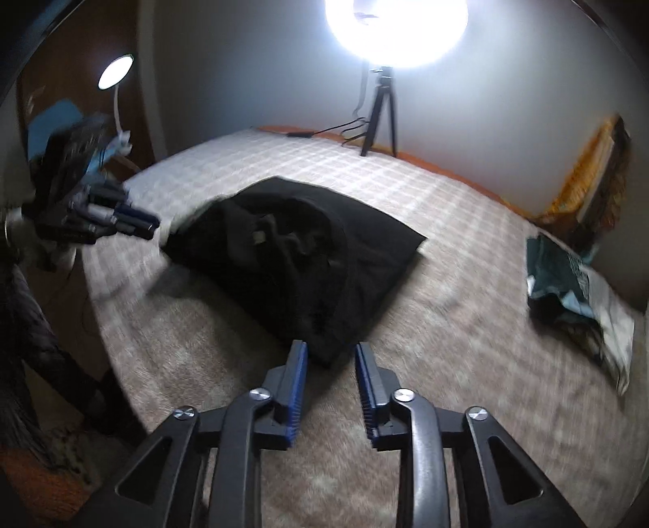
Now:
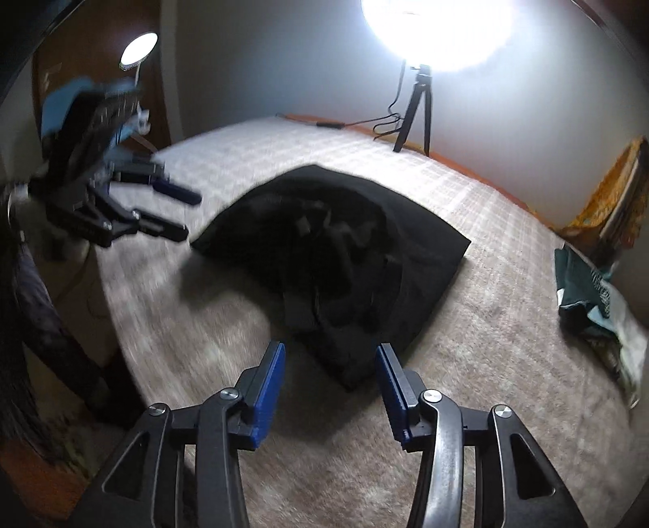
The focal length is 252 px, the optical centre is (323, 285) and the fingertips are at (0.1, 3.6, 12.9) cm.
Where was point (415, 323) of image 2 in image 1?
[358, 322]
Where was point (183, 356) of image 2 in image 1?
[158, 360]
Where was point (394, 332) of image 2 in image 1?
[336, 331]
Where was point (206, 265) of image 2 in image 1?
[176, 278]
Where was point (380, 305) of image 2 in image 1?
[326, 306]
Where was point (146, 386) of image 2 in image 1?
[129, 388]
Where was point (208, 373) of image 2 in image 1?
[178, 374]
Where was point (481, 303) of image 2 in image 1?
[435, 298]
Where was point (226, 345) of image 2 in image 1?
[193, 349]
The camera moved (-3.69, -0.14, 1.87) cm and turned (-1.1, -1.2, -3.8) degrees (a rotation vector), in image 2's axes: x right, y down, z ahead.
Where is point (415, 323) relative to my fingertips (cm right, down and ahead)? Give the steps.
Match in image 1: (358, 322)
Lens distortion: small
With the camera's turn undone = (358, 322) rotated by (1.1, 1.2, 3.8) degrees = (361, 320)
Shift in x = 361 - 415 = -54 px
Pixels from centre = 361 - 323 = 38 px
Depth = (focal length × move right - pixels from centre × move ahead) / shift = (252 × (-3.69) - 38 × 1.87) / (-54) = (-929.88 - 71.06) / (-54) = -1000.94 / (-54) = 18.5 cm
Right of the camera ≈ 7.2 cm
Down from the camera ≈ 2.9 cm
Offset = (right, down, depth) - fingertips = (7.2, 2.9, 18.5) - (0.1, 3.6, 12.9) = (7.1, -0.7, 5.6) cm
Between the fingers? no
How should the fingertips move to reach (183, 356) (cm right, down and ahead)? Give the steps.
Match in image 1: (158, 360)
Lens distortion: too large to triangulate
Estimated depth ≈ 15.3 cm
Right of the camera ≈ -9.8 cm
Down from the camera ≈ 5.0 cm
Offset = (right, down, depth) - fingertips = (-9.8, 5.0, 15.3) - (0.1, 3.6, 12.9) = (-9.9, 1.4, 2.4) cm
Between the fingers? no
